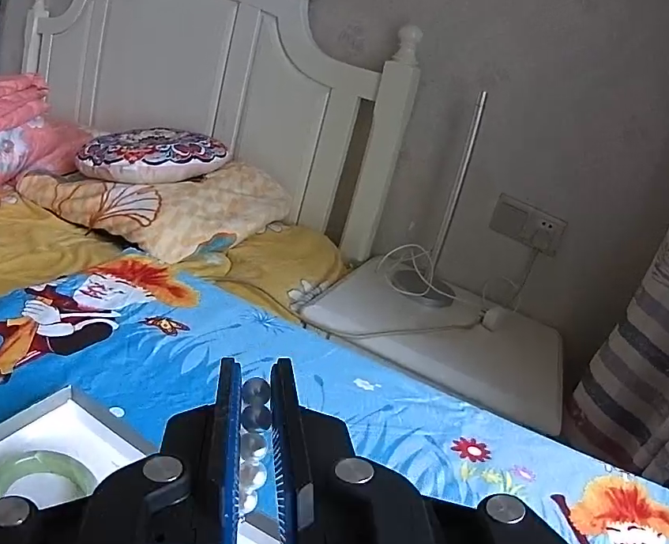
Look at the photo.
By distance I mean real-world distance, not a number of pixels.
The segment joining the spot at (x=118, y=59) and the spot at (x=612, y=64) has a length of 1440 mm.
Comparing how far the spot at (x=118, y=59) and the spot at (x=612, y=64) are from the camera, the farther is the spot at (x=118, y=59).
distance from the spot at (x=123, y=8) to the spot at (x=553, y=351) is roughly 1580 mm
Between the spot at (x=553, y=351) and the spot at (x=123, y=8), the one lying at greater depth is the spot at (x=123, y=8).
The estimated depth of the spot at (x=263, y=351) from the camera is 490 mm.
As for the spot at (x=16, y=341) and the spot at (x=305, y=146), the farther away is the spot at (x=305, y=146).
